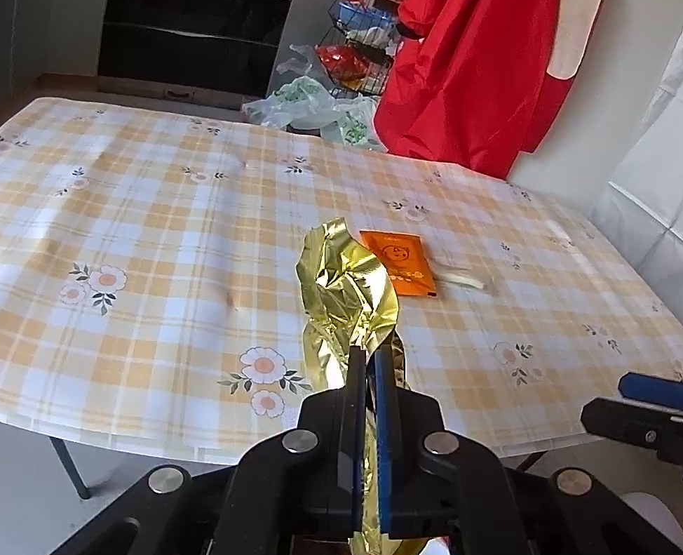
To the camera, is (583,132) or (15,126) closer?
(15,126)

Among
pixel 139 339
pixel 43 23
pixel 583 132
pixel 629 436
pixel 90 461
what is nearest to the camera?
pixel 629 436

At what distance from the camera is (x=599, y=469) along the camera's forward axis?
903 millimetres

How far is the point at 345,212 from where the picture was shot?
1.905 ft

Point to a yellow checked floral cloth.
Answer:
[90, 270]

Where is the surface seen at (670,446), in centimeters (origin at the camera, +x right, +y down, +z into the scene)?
(13.6, 7.5, 13.2)

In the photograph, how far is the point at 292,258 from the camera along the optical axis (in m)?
0.469

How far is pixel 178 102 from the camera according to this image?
6.226 feet

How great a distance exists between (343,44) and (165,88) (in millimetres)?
931

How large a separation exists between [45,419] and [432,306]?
1.300 ft

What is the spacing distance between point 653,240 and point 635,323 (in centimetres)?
41.3

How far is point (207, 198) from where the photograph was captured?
20.09 inches

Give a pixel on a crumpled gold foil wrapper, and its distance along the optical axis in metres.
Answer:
(346,299), 0.148 metres

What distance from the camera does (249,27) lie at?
1.738 m

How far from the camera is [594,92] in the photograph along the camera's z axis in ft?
2.443

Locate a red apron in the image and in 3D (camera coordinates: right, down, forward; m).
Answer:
(496, 10), at (0.267, -0.462, 0.613)

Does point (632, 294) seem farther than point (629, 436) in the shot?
Yes

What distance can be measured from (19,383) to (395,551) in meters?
0.297

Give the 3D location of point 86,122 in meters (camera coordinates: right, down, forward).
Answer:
(-0.413, -0.238, 0.572)

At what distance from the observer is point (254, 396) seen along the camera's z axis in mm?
325
